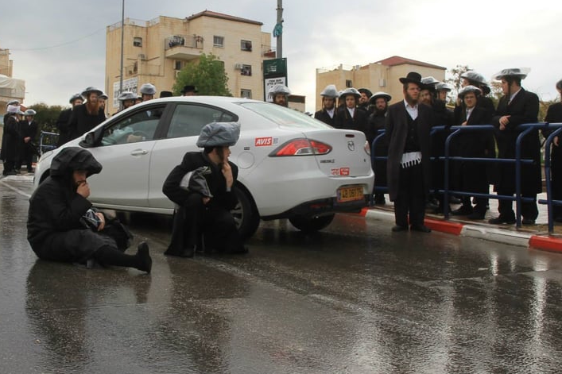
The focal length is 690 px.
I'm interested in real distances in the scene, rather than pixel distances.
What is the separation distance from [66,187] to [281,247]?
7.78 ft

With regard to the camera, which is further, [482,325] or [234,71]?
[234,71]

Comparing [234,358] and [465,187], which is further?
[465,187]

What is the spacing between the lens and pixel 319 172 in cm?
679

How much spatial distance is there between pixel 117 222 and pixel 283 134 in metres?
1.89

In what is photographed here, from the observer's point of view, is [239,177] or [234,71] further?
[234,71]

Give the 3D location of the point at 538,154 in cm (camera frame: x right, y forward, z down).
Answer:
(313, 876, -41)

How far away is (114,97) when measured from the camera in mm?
67491

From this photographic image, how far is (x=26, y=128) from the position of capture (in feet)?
55.3

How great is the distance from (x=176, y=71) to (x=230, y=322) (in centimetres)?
6645

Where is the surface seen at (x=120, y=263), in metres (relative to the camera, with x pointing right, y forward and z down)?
(-1.26, 5.34, 0.60)

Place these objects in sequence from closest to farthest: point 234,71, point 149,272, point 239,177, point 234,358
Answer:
point 234,358 < point 149,272 < point 239,177 < point 234,71

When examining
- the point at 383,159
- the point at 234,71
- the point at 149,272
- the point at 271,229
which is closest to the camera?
the point at 149,272

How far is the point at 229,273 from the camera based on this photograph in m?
5.61

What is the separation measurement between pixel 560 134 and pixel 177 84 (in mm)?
54802

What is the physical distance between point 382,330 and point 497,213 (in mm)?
7544

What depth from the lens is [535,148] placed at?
28.9ft

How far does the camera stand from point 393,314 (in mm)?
4565

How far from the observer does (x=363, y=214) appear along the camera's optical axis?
10307 millimetres

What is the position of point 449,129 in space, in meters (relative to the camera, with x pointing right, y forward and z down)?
(2.21, 9.31, -0.78)

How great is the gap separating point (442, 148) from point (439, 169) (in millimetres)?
294

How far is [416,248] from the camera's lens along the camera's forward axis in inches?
292

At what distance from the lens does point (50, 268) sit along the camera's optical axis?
548cm
